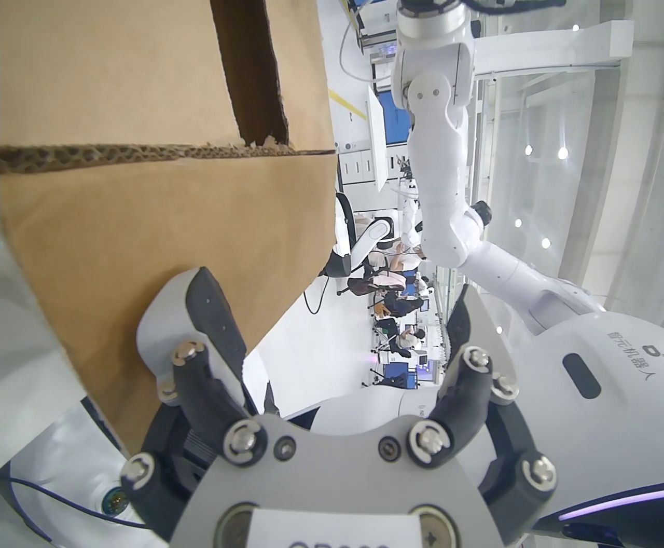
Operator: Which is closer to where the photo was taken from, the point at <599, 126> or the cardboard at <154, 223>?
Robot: the cardboard at <154, 223>
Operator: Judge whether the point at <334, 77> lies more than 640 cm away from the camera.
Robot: no
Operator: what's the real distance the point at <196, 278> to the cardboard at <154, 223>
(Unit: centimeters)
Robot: about 2.6 cm
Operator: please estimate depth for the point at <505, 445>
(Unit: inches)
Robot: about 2.7 in
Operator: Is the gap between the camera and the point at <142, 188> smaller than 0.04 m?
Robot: no
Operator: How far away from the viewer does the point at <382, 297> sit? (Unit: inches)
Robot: about 187.5 in
